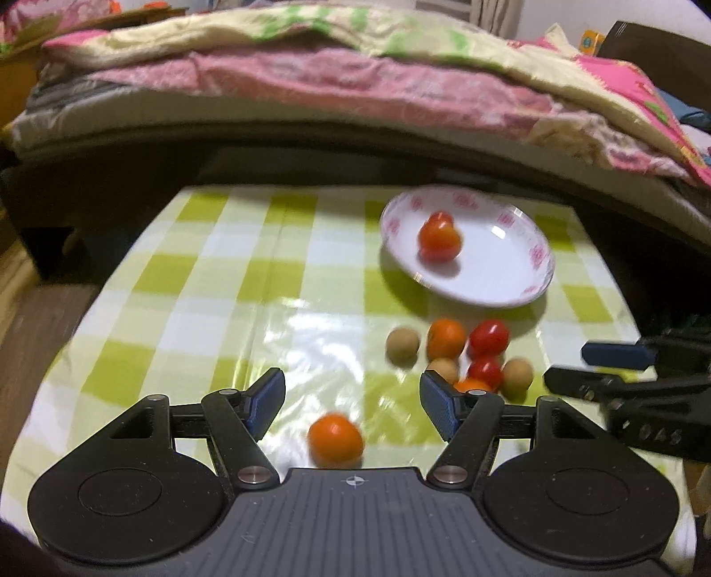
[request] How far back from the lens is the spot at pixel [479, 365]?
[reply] ~228 mm.
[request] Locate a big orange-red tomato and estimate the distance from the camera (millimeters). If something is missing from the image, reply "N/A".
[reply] [439, 240], 303 mm
